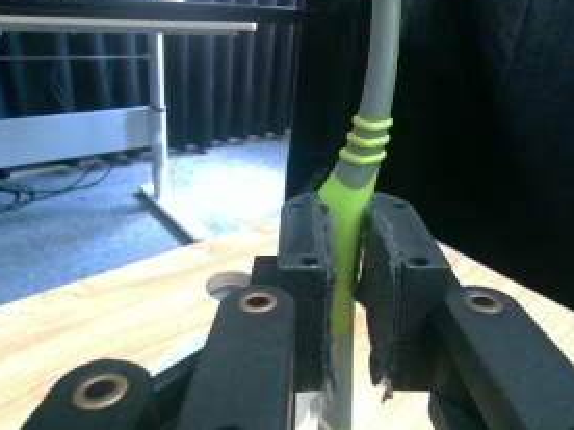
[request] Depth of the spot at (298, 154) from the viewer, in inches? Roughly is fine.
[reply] Maybe 62 in.
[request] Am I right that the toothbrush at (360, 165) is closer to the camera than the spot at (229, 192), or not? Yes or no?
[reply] yes
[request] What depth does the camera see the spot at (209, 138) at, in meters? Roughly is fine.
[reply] 2.41 m, roughly.
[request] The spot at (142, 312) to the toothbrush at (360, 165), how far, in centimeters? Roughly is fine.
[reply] It's about 33 cm.
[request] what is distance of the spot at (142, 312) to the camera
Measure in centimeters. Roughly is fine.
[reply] Close to 39 cm.
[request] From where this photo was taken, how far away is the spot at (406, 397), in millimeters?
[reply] I'd estimate 326 mm.
